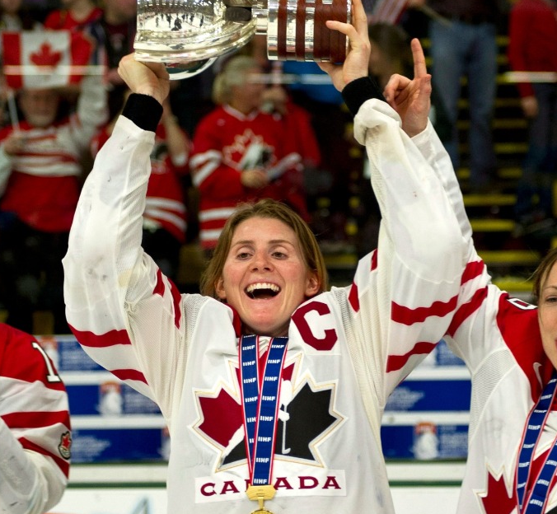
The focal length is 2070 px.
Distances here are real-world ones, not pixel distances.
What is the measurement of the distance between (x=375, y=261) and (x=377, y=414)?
0.29 meters

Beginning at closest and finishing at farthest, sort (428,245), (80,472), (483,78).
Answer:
1. (428,245)
2. (80,472)
3. (483,78)

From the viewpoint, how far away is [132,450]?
712cm

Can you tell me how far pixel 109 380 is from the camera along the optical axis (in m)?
7.25

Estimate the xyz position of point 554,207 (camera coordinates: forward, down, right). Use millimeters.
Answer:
(7962, -188, 1062)

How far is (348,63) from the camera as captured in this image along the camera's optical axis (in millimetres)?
3974

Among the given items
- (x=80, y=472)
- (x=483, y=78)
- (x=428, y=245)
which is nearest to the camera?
(x=428, y=245)

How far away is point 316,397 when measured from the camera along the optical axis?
3806 mm

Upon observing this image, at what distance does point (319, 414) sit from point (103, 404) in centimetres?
356

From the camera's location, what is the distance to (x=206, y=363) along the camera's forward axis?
3.93 metres

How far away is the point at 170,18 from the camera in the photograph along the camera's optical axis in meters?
3.89

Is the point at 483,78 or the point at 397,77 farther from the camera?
the point at 483,78

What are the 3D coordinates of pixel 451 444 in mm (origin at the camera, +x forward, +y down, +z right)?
(6926, 627, 580)

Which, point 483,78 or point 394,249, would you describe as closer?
point 394,249

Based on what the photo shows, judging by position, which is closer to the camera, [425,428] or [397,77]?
[397,77]

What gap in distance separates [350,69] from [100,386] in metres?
3.51

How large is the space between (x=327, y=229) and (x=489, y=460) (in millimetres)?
4101

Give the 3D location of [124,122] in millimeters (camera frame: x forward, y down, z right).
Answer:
(3941, -257, -293)

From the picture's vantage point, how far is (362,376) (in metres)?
3.92

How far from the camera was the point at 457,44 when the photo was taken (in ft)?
26.8

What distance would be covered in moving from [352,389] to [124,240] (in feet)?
1.66

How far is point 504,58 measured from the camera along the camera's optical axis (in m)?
8.16

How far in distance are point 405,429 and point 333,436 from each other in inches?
128
